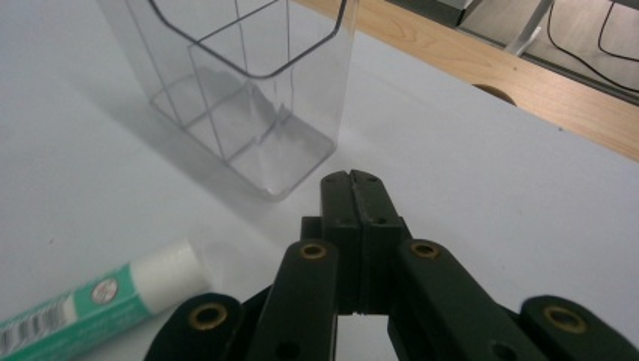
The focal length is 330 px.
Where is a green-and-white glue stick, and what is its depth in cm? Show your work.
Position in the image: (79, 319)
Edges: (88, 283), (112, 334)
Size in pixels = √((112 - 88)² + (334 - 283)²) = 56 px
Physical size ≈ 2.2 cm
Distance from the camera = focal length · physical size / size in pixels = 330 · 2.2 / 56 = 13.0 cm
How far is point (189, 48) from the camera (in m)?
0.131
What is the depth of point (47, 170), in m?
0.190
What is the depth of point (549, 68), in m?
1.305
